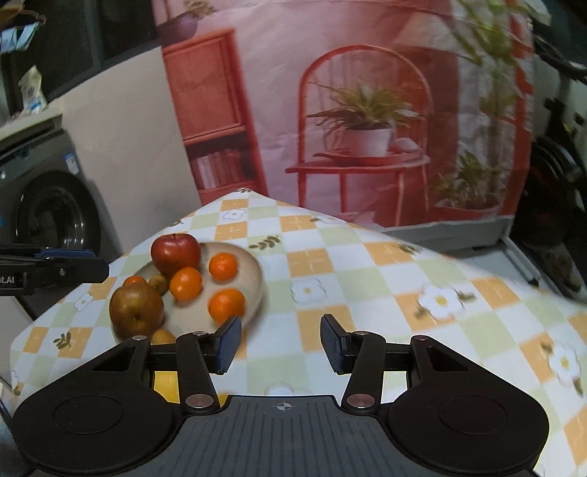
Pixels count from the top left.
What distance separates the table at x=403, y=279 from the camera?
~30.6 centimeters

Which one's nearer, the washing machine at x=48, y=212 or the brownish apple at x=136, y=306?
the brownish apple

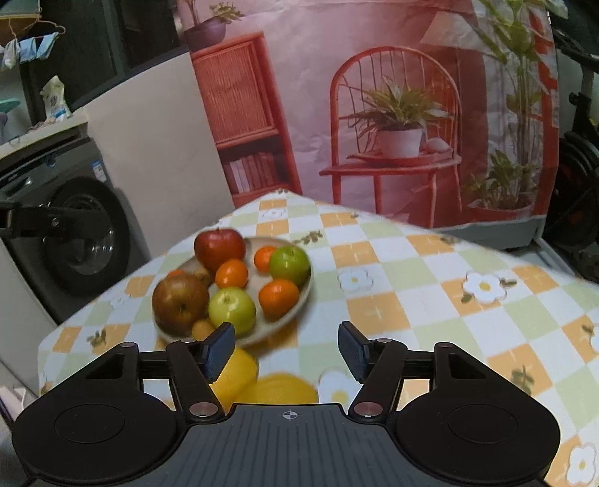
What distance separates the red apple at x=220, y=245 from the camera?
~34.0 centimeters

Which one's nearer, the surface at x=185, y=467 or the brown apple at x=179, y=304?
the surface at x=185, y=467

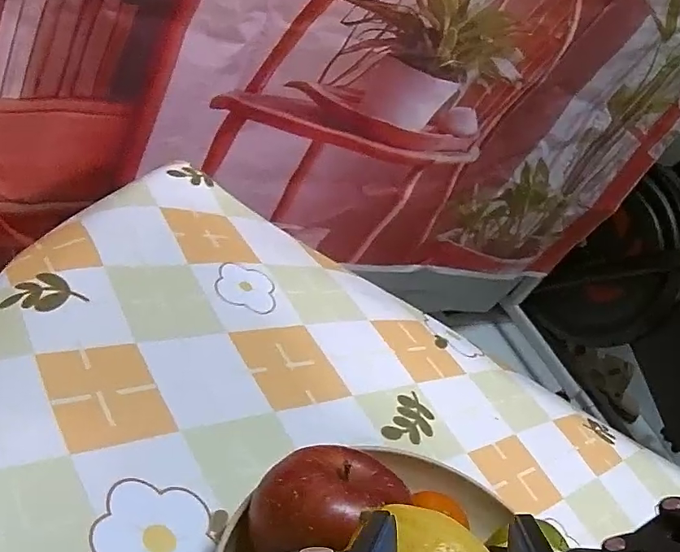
What distance separates the checked tablecloth at x=136, y=362 from the camera?
~28.7 centimeters

Which one's nearer, the surface at x=102, y=449 or the red apple at x=324, y=499?
the red apple at x=324, y=499

